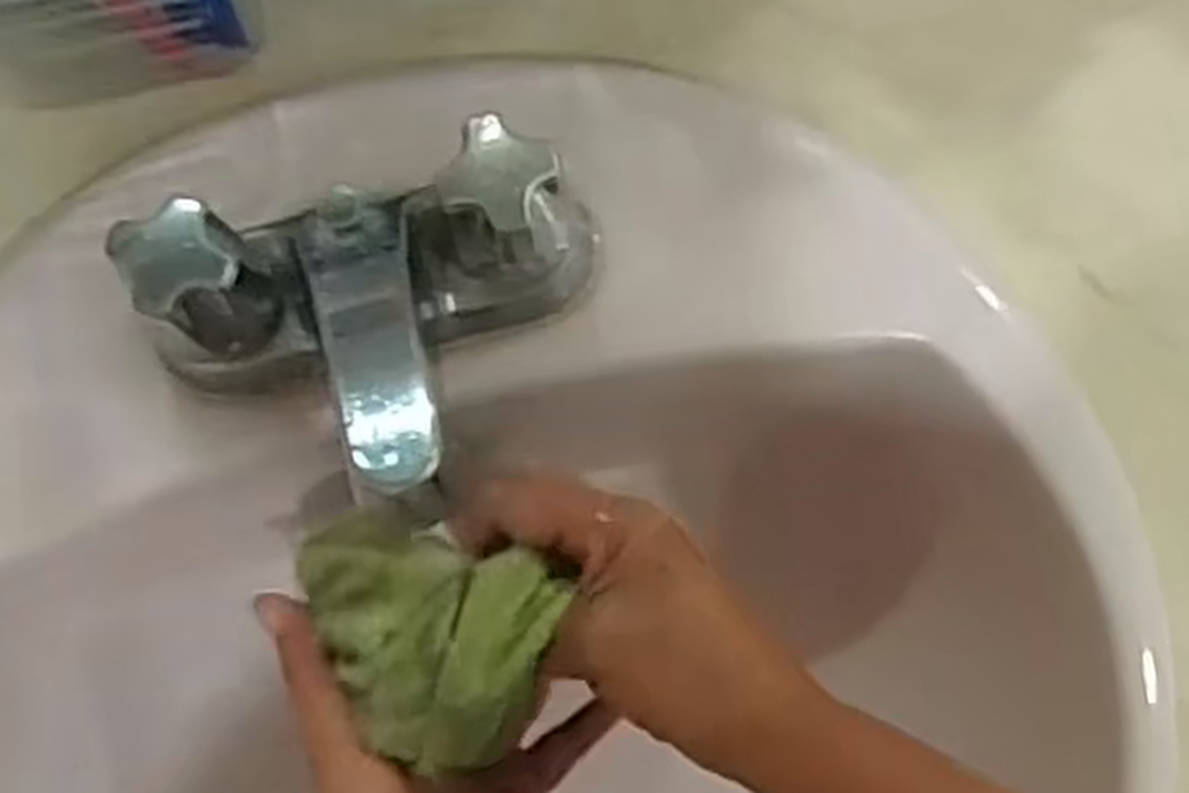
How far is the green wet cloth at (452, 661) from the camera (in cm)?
42.6
